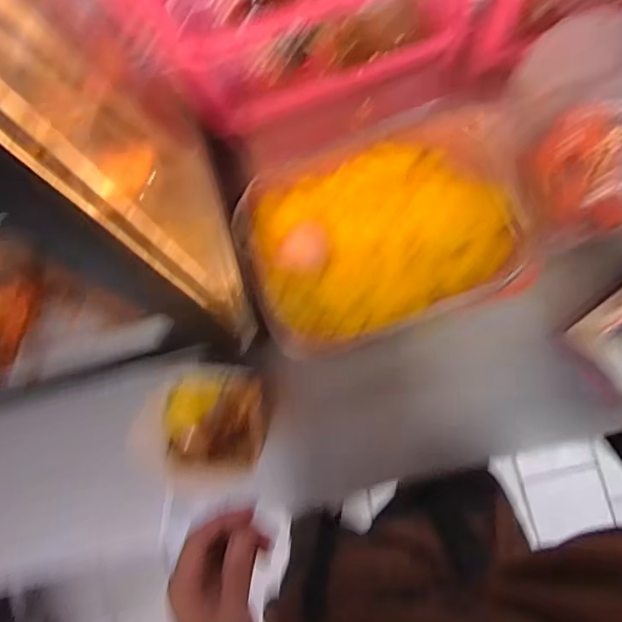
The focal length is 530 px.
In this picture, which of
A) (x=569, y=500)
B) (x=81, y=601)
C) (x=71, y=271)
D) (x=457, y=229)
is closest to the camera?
(x=71, y=271)

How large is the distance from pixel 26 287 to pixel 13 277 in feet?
0.046

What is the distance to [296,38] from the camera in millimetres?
622

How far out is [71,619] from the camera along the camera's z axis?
1.757 metres

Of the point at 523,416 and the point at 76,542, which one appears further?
the point at 76,542

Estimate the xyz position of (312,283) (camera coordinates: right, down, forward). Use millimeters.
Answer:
(2, -31, 600)

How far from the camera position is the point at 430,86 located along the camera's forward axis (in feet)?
2.237

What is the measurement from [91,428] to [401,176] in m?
1.539

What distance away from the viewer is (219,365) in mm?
584

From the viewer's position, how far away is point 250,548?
0.385 meters

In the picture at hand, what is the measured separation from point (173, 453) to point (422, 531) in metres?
0.290

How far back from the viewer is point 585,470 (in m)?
1.404

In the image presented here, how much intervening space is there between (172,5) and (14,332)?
35.2 centimetres

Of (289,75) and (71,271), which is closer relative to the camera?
(71,271)

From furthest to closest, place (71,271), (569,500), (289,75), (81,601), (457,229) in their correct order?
(81,601), (569,500), (289,75), (457,229), (71,271)

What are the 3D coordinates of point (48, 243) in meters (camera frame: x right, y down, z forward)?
(-0.243, -0.062, 0.494)

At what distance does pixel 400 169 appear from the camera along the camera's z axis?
1.966ft

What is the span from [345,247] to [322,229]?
0.033m

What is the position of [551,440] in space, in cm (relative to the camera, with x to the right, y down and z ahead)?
(65.9, 35.5, 141.7)

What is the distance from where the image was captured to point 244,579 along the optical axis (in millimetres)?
381

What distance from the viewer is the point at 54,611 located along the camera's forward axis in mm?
1741

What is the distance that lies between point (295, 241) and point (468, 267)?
0.639ft

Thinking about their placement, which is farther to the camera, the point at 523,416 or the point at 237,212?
the point at 523,416
